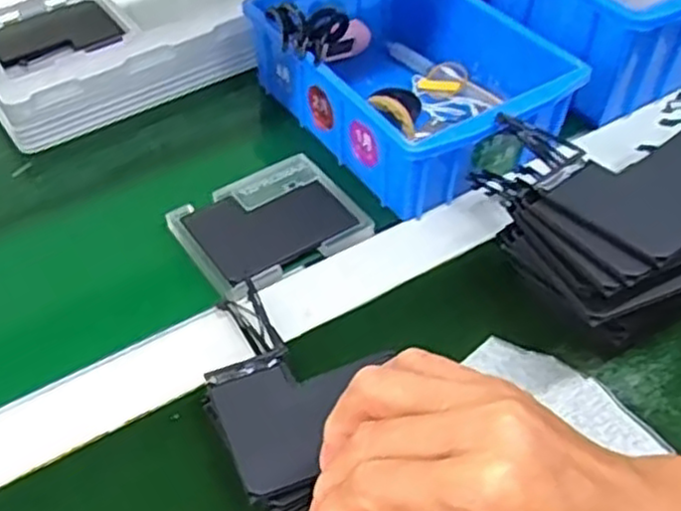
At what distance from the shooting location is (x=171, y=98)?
0.519 metres

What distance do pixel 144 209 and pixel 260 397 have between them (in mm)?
210

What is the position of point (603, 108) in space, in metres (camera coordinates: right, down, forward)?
(0.170, -0.094, 0.507)

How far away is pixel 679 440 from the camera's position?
0.355 m

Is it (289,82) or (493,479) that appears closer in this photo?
(493,479)

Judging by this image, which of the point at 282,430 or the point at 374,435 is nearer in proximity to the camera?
the point at 374,435

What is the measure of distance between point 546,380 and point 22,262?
13.27 inches

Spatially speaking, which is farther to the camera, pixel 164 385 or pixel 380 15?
pixel 380 15

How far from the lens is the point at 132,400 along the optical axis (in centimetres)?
35.9

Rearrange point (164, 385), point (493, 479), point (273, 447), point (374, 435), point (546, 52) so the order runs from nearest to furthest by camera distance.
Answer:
1. point (493, 479)
2. point (374, 435)
3. point (273, 447)
4. point (164, 385)
5. point (546, 52)

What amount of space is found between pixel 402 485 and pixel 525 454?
39mm

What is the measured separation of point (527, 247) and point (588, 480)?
0.159m

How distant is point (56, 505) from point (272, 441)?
10.7 cm

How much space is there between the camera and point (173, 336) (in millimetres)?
389

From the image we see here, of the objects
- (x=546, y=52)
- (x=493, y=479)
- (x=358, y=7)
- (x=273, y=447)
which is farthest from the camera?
(x=358, y=7)

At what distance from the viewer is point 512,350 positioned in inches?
15.22

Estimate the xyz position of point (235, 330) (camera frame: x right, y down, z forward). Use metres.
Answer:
(-0.057, 0.041, 0.386)

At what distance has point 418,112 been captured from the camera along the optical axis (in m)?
0.516

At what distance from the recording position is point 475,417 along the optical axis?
0.775 ft

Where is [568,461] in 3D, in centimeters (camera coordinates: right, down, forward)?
(7.1, 6.6, 23.3)

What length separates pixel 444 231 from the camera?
47.3 centimetres

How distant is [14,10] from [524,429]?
1.659ft

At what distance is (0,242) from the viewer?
472mm
